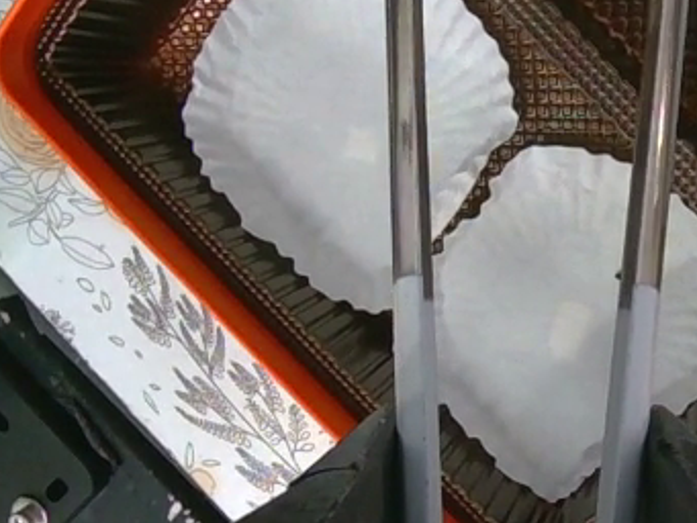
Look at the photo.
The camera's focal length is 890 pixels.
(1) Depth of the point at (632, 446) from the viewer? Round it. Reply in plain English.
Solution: Seen from the camera, the point at (632, 446) lies at a depth of 12cm.
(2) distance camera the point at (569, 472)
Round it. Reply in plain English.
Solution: Seen from the camera, the point at (569, 472) lies at a depth of 26cm.
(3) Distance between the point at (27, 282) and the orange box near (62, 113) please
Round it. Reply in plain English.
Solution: As the crow flies, the point at (27, 282) to the orange box near (62, 113) is 10cm.
